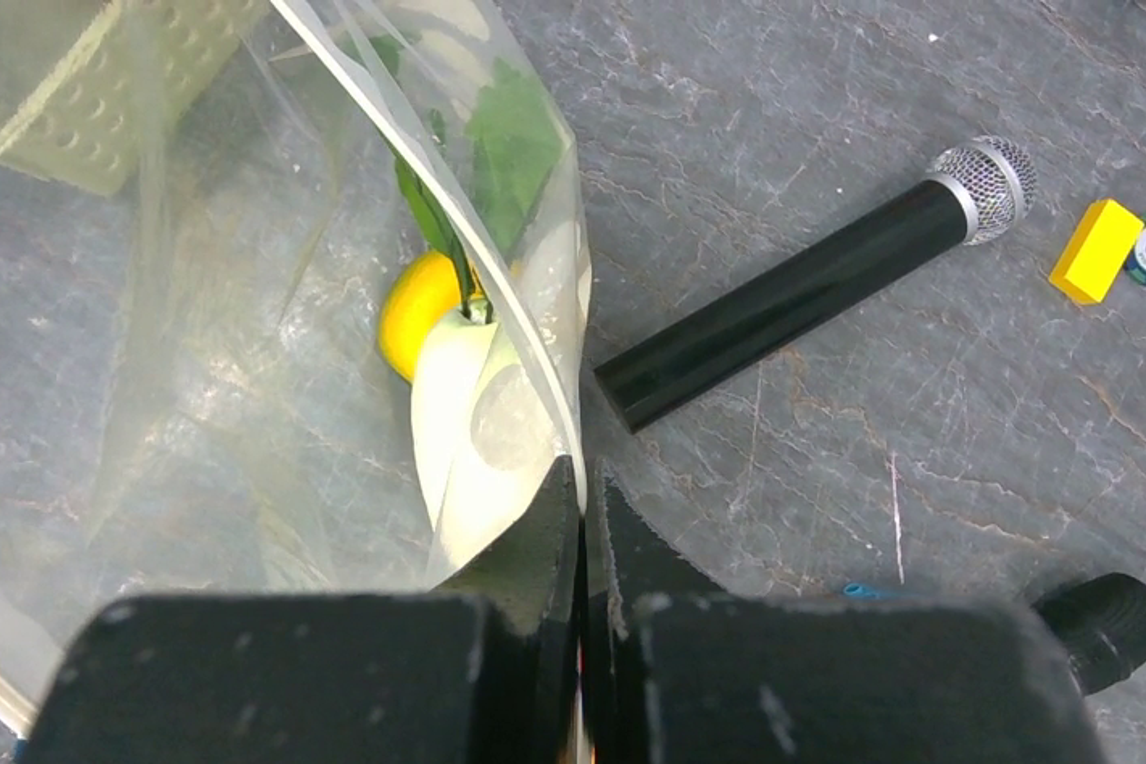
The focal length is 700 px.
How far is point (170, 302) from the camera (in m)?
0.312
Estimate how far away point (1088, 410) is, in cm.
37.7
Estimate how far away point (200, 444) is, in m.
0.315
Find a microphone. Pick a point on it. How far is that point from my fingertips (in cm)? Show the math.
Where the fingertips would meet: at (583, 467), depth ≈ 15.0 cm
Microphone: at (972, 197), depth ≈ 31.7 cm
Forward = object depth − fingertip depth = 31.7 − 15.0 = 16.7 cm
Right of the fingertips ≈ 17.6 cm
Down from the fingertips ≈ -10.4 cm
Straight-line distance = √(forward² + right² + down²) = √(16.7² + 17.6² + (-10.4)²) = 26.4 cm
